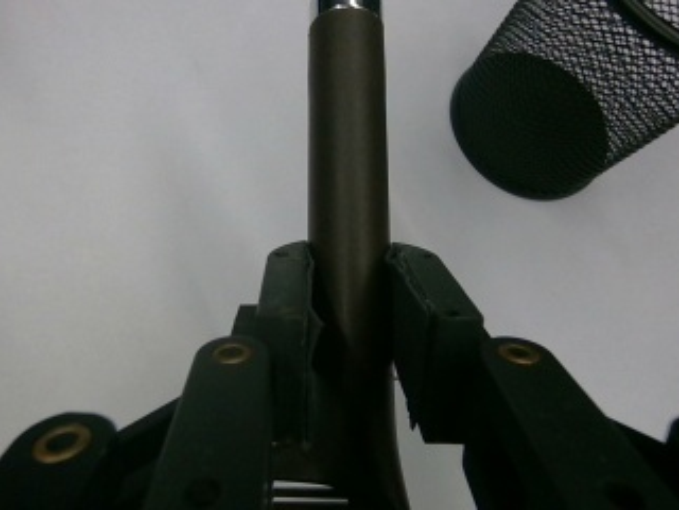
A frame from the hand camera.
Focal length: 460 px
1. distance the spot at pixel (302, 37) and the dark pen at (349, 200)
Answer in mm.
176 mm
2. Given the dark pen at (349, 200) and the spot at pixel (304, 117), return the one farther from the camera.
the spot at pixel (304, 117)
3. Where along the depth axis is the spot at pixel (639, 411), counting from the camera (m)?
0.205 m
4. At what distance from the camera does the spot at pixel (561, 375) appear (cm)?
6.7 cm
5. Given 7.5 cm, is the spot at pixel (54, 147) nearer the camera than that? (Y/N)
N
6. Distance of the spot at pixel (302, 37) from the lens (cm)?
22.9 cm
